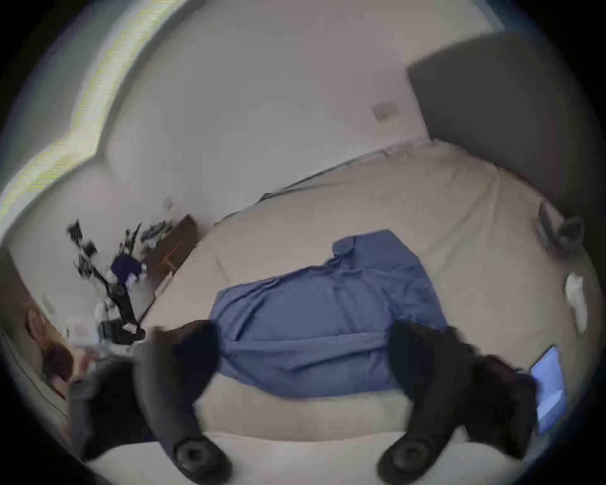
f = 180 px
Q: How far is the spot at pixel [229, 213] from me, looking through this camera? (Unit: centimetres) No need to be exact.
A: 160
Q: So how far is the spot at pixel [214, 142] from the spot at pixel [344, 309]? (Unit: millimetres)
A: 1470
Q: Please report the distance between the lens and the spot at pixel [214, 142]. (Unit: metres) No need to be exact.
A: 1.17
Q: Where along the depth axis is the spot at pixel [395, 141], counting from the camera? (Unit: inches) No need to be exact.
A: 39
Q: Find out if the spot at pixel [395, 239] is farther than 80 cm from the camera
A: no
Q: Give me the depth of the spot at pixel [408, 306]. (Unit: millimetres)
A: 294
